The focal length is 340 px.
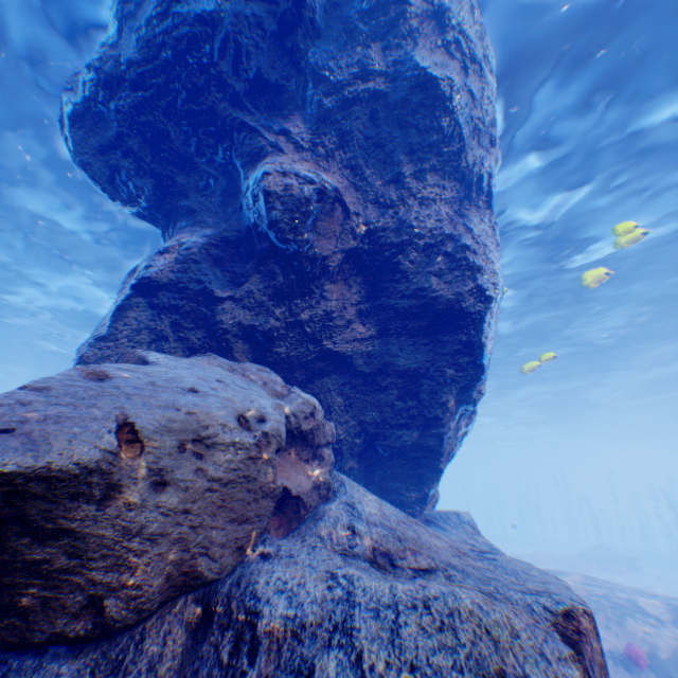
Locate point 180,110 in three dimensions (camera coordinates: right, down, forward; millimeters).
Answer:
(-2261, -3259, 4840)

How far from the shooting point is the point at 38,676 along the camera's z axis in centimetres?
170

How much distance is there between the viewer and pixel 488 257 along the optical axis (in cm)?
562

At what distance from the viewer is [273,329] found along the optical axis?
500cm

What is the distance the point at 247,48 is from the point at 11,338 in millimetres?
28177

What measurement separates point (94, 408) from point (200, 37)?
4943 mm

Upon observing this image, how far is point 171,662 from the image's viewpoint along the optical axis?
1.97 m

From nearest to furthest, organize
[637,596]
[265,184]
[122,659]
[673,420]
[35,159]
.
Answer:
[122,659] → [265,184] → [637,596] → [35,159] → [673,420]

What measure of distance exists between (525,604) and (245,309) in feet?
14.1

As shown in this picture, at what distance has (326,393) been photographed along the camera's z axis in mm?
5715

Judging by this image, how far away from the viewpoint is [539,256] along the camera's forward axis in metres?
13.2

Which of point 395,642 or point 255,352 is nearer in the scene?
point 395,642

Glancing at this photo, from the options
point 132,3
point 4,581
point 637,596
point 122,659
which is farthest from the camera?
point 637,596

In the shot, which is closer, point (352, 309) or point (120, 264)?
point (352, 309)

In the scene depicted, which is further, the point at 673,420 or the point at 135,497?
the point at 673,420

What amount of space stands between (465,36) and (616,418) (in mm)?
42356

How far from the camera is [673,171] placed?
9.63 meters

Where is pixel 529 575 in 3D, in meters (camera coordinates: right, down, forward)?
(1.97, 2.45, 3.51)

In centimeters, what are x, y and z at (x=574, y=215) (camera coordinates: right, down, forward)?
(782, -410, 1125)

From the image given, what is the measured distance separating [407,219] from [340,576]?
477 centimetres

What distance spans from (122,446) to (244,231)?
366cm

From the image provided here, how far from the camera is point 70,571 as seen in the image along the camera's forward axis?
1.83 metres

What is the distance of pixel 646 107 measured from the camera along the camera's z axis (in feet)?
26.8
